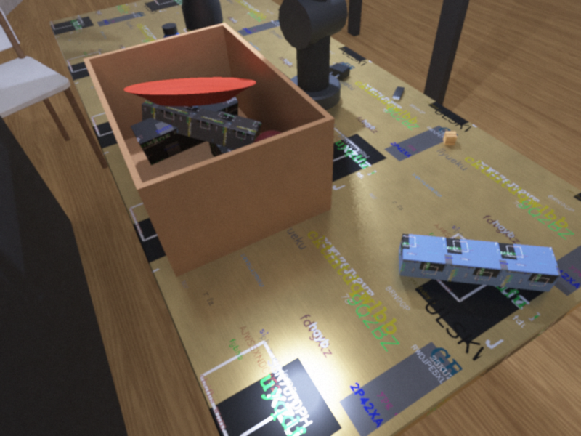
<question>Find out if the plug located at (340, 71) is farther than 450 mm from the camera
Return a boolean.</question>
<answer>True</answer>
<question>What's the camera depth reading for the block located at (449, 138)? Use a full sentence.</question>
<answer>The distance from the camera to the block located at (449, 138) comes out to 734 mm.</answer>
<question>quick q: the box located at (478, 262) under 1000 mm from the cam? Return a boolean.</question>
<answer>True</answer>
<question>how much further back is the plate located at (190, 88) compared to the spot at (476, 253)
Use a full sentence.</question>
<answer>With the spot at (476, 253) set to zero depth, the plate located at (190, 88) sits at 171 mm.</answer>
